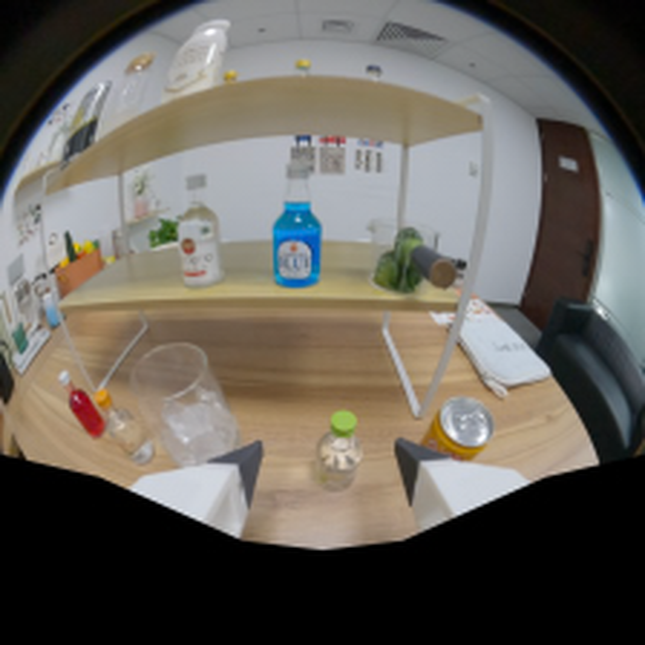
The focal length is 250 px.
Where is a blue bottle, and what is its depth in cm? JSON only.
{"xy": [298, 237], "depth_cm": 18.0}
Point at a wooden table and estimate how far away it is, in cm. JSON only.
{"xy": [289, 367], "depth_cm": 35.6}
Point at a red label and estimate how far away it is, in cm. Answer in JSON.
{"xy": [200, 246], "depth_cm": 17.9}
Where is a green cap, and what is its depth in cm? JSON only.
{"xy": [344, 421], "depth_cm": 16.0}
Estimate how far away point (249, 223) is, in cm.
183.7
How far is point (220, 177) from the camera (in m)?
1.612
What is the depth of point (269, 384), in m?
0.323
